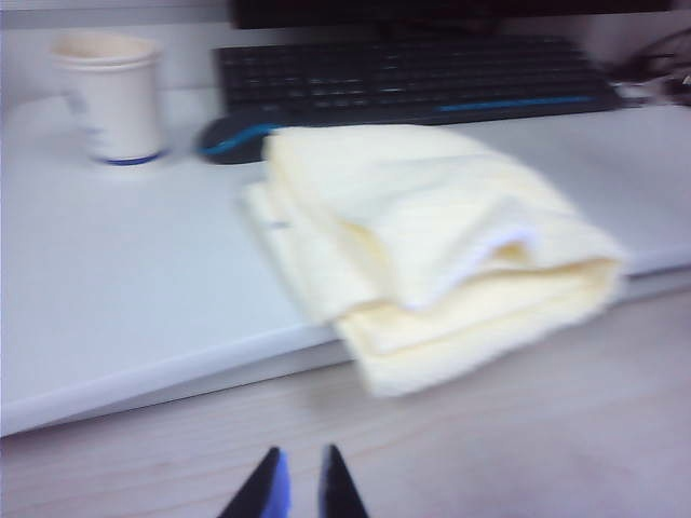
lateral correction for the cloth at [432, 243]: 48 mm right
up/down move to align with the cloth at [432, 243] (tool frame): 36 mm down
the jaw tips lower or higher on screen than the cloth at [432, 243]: lower
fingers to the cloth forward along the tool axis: 163 mm
